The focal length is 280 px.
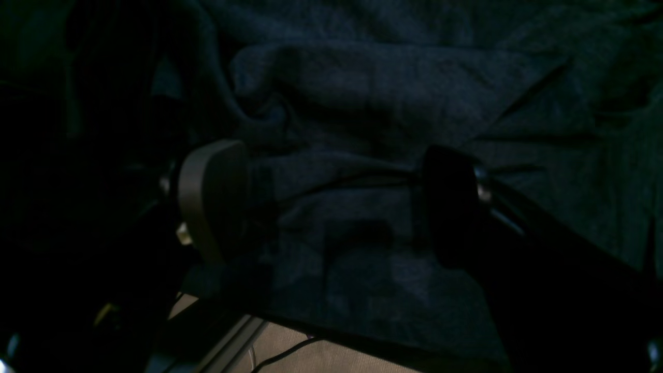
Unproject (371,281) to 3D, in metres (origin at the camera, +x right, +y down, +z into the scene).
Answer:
(0.021, 0.052, 0.156)

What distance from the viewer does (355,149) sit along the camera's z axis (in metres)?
0.15

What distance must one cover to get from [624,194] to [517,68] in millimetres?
81

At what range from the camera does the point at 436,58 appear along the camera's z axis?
13.9 cm

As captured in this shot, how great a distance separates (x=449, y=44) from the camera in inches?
5.64

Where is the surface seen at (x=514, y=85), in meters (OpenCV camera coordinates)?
(0.087, -0.049, 0.135)

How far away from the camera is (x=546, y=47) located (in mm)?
136

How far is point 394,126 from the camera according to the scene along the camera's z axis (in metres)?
0.15

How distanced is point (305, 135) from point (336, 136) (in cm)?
1.7

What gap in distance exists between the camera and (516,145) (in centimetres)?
14.2

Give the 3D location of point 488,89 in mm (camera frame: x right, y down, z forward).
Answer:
(76, -47, 137)

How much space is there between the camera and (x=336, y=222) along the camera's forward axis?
0.16 m

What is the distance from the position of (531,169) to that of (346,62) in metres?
0.11

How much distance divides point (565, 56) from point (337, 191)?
0.13 m

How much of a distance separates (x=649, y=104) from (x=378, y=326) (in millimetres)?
168

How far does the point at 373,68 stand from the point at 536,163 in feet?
0.31

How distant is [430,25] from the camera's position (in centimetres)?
14.5

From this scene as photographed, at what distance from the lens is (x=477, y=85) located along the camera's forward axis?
0.14m
